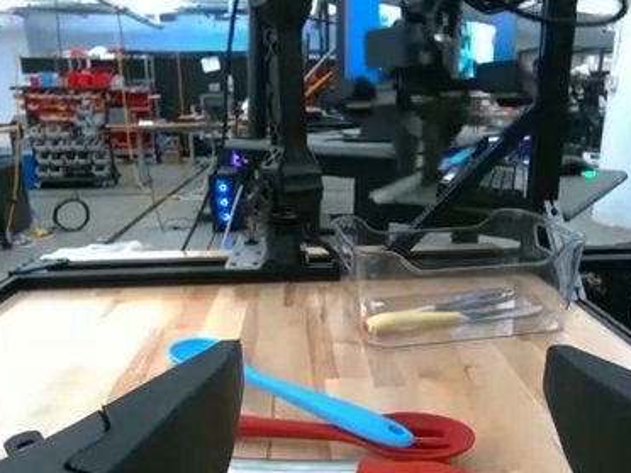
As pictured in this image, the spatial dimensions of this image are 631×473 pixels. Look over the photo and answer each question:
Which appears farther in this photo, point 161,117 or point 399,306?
point 161,117

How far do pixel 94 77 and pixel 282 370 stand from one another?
4.584 metres

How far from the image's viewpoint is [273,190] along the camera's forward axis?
737mm

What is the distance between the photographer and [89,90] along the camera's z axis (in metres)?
4.530

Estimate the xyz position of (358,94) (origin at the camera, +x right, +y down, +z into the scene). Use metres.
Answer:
(0.041, -0.132, 0.521)

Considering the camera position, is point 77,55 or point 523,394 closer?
point 523,394

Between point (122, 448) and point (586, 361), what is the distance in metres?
0.075

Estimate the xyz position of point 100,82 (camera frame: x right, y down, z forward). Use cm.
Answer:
(-169.9, -122.1, 454.3)

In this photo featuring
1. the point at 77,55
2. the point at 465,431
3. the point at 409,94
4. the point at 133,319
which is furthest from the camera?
the point at 77,55

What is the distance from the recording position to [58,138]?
14.753ft

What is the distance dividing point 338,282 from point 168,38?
182.83 inches

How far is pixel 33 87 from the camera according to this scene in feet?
14.603

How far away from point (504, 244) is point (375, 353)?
9.03 inches

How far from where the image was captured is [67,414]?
45.0cm

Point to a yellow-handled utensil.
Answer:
[452,319]

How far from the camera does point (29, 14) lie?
4723mm

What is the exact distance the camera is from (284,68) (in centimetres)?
70.5

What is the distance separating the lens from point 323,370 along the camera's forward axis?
0.501 metres
